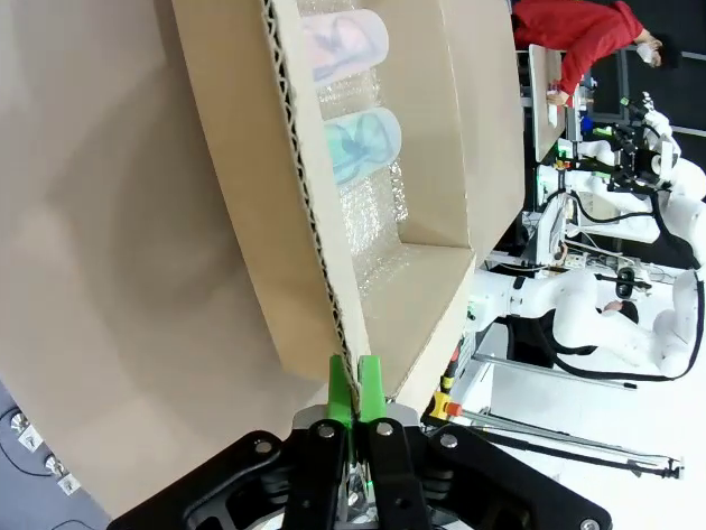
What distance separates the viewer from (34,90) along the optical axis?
16.6cm

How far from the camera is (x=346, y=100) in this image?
38.1 centimetres

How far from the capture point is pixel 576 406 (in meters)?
2.903

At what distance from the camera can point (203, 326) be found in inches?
11.59

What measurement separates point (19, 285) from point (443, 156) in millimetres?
400

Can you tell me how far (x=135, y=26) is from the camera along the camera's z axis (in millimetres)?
208

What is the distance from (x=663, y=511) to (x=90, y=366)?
10.303 feet

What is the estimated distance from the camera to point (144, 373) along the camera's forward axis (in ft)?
0.833

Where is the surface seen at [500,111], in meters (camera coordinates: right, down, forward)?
(0.337, -0.352, 0.844)

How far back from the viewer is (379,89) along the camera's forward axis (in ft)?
1.380

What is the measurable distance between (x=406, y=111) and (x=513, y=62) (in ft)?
2.364

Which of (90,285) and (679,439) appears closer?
(90,285)

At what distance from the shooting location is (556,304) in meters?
1.020

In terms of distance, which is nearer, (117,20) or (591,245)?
(117,20)

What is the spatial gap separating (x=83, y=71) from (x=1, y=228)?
10.5 cm

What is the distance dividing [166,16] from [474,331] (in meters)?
1.139

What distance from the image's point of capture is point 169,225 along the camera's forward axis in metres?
0.261

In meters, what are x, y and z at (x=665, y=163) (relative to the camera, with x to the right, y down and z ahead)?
(0.630, -0.209, 0.630)

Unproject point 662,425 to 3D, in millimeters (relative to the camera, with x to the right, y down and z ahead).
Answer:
(2606, 1330, 2506)

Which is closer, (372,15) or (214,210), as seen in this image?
(214,210)

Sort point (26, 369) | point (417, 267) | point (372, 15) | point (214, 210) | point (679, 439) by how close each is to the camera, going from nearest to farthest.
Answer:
point (26, 369) → point (214, 210) → point (372, 15) → point (417, 267) → point (679, 439)

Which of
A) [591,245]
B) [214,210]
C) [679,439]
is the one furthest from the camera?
[591,245]

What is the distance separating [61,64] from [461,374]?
1.394m
